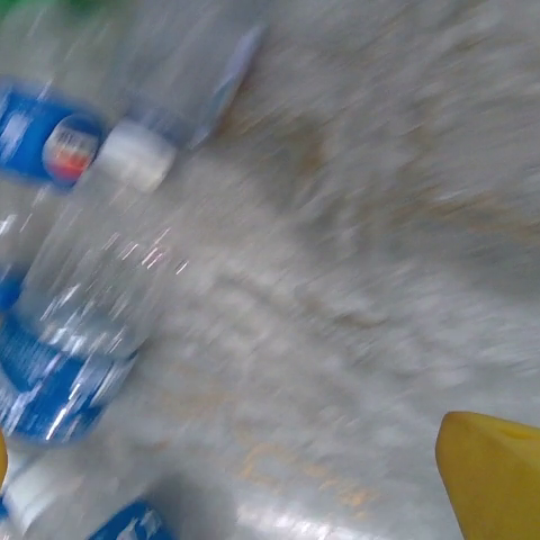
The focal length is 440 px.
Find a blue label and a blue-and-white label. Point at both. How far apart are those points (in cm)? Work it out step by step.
Blue label: at (42, 137), depth ~ 20.5 cm
Blue-and-white label: at (47, 396), depth ~ 18.4 cm
Gap in the image plane ~ 11.6 cm
Depth gap = 20.5 - 18.4 = 2.1 cm
Distance = sqrt(gap in the image plane**2 + depth gap**2) = sqrt(11.6**2 + 2.1**2) = 11.8 cm
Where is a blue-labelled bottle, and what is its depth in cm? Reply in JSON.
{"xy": [62, 354], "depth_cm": 18.5}
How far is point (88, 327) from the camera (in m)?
0.197
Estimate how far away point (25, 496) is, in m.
0.212
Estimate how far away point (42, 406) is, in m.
0.184
